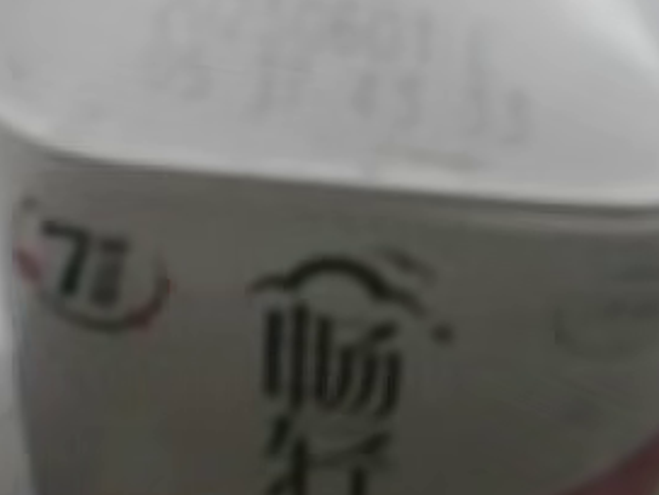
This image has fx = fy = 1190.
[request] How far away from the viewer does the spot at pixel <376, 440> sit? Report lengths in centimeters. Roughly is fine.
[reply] 8 centimeters
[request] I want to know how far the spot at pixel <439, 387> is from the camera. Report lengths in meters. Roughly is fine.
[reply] 0.08 meters
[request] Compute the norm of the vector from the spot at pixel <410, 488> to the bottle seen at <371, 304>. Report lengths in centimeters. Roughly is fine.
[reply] 2 centimeters
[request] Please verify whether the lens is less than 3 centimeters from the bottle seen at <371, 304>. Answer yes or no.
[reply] no
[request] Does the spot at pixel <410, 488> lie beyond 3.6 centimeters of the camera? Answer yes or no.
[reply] yes
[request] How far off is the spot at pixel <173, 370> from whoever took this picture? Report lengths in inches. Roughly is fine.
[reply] 3 inches
